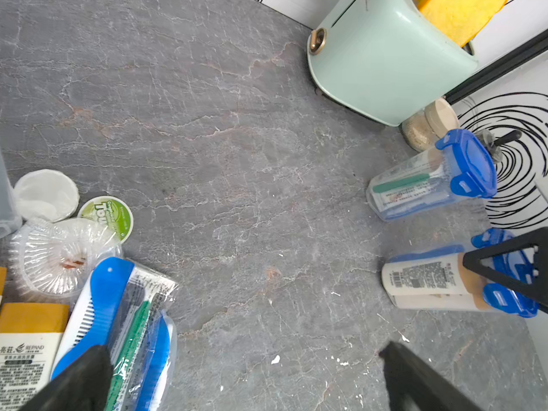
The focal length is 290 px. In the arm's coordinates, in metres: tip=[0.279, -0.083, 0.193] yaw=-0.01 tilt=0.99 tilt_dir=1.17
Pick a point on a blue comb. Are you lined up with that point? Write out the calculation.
Blue comb: pixel (99, 297)
Spot straight below the gripper: (139, 339)
Gap right in the image: about -0.034 m
Gap up in the image: about 0.028 m
Image right, in the arm's axes = (cos(yaw), sin(yaw)) = (cos(-0.01), sin(-0.01)) = (1.000, -0.010)
Image up, in the arm's axes = (-sin(yaw), cos(yaw)) = (0.010, 1.000)
Move = gap right * image right + gap up * image up = -0.034 * (1.000, -0.010) + 0.028 * (0.010, 1.000) = (-0.034, 0.028) m
Goal = tip + move = (0.279, -0.083) + (-0.034, 0.028) = (0.245, -0.055) m
Length of the move = sqrt((-0.034)^2 + 0.028^2) = 0.044 m
Lined up (within 0.02 m)? 0.044 >= 0.02, so no
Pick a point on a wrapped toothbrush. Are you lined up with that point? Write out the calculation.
Wrapped toothbrush: pixel (139, 327)
Spot straight below the gripper: (139, 339)
Gap right in the image: about -0.001 m
Gap up in the image: about 0.007 m
Image right, in the arm's axes = (cos(yaw), sin(yaw)) = (cos(-0.01), sin(-0.01)) = (1.000, -0.010)
Image up, in the arm's axes = (-sin(yaw), cos(yaw)) = (0.010, 1.000)
Move = gap right * image right + gap up * image up = -0.001 * (1.000, -0.010) + 0.007 * (0.010, 1.000) = (-0.001, 0.007) m
Goal = tip + move = (0.279, -0.083) + (-0.001, 0.007) = (0.278, -0.076) m
Length of the move = sqrt((-0.001)^2 + 0.007^2) = 0.007 m
Lined up (within 0.02 m)? 0.007 < 0.02, so yes
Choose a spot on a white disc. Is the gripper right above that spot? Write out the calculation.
White disc: pixel (45, 195)
Spot straight below the gripper: (139, 339)
Gap right in the image: about -0.088 m
Gap up in the image: about 0.103 m
Image right, in the arm's axes = (cos(yaw), sin(yaw)) = (cos(-0.01), sin(-0.01)) = (1.000, -0.010)
Image up, in the arm's axes = (-sin(yaw), cos(yaw)) = (0.010, 1.000)
Move = gap right * image right + gap up * image up = -0.088 * (1.000, -0.010) + 0.103 * (0.010, 1.000) = (-0.087, 0.104) m
Goal = tip + move = (0.279, -0.083) + (-0.087, 0.104) = (0.192, 0.021) m
Length of the move = sqrt((-0.087)^2 + 0.104^2) = 0.136 m
Lined up (within 0.02 m)? 0.136 >= 0.02, so no
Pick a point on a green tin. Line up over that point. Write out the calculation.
Green tin: pixel (106, 217)
Spot straight below the gripper: (139, 339)
Gap right in the image: about -0.039 m
Gap up in the image: about 0.093 m
Image right, in the arm's axes = (cos(yaw), sin(yaw)) = (cos(-0.01), sin(-0.01)) = (1.000, -0.010)
Image up, in the arm's axes = (-sin(yaw), cos(yaw)) = (0.010, 1.000)
Move = gap right * image right + gap up * image up = -0.039 * (1.000, -0.010) + 0.093 * (0.010, 1.000) = (-0.038, 0.093) m
Goal = tip + move = (0.279, -0.083) + (-0.038, 0.093) = (0.241, 0.010) m
Length of the move = sqrt((-0.038)^2 + 0.093^2) = 0.100 m
Lined up before moving (within 0.02 m)? 0.100 >= 0.02, so no
